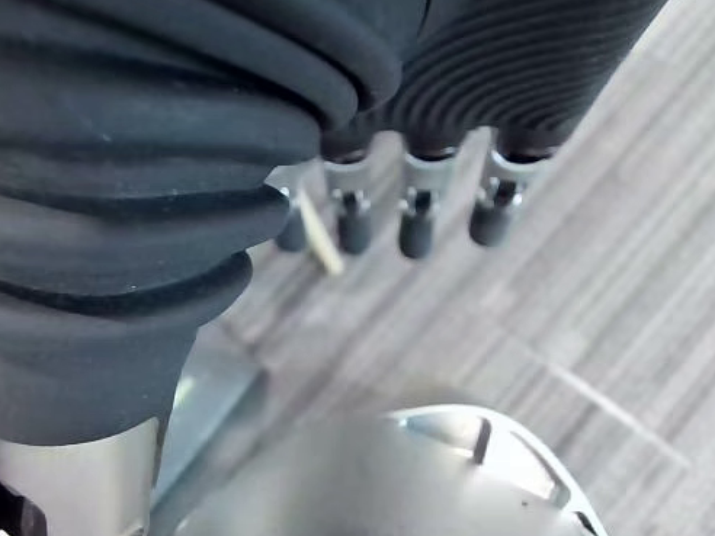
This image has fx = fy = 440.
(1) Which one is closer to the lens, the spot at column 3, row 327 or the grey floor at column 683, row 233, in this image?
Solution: The nearer one is the spot at column 3, row 327.
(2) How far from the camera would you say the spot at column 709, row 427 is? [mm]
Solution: About 487 millimeters.
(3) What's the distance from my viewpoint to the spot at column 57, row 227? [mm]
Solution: Depth: 60 millimeters.
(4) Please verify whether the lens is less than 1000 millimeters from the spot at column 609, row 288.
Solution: yes
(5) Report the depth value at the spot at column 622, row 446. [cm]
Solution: I'd estimate 50.7 centimeters.
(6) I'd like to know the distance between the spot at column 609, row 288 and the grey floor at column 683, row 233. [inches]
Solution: My estimate is 4.9 inches.
